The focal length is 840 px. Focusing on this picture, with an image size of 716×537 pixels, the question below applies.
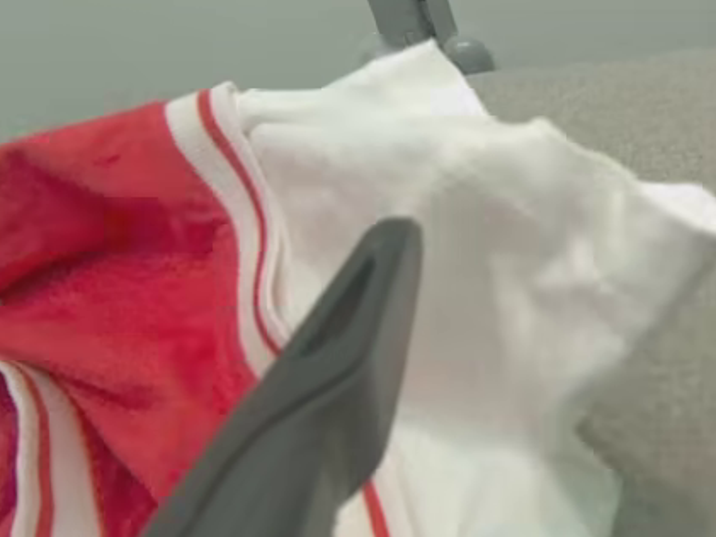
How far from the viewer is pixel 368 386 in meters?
0.09

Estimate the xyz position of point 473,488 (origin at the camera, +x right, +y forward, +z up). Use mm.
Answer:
(22, 160, -41)

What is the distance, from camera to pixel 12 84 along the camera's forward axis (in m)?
0.83

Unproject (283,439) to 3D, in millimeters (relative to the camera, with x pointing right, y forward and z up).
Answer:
(-6, 81, -15)

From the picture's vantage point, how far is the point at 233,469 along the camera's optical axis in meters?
0.08

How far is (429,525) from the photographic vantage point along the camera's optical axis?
16.0cm

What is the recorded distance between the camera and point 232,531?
73 millimetres

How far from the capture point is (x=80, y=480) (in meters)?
0.19

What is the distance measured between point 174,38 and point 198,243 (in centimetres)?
57.7

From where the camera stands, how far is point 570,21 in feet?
2.02

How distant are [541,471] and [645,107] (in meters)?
0.17

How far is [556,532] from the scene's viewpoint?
0.498 feet

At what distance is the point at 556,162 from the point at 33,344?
12.6 cm

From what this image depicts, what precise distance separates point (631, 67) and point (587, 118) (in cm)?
4.8

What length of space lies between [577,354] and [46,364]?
0.381 feet

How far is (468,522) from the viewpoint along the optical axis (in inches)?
6.14

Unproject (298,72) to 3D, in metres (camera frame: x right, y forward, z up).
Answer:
(-0.048, 0.728, 0.166)

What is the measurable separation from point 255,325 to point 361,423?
4.32 inches
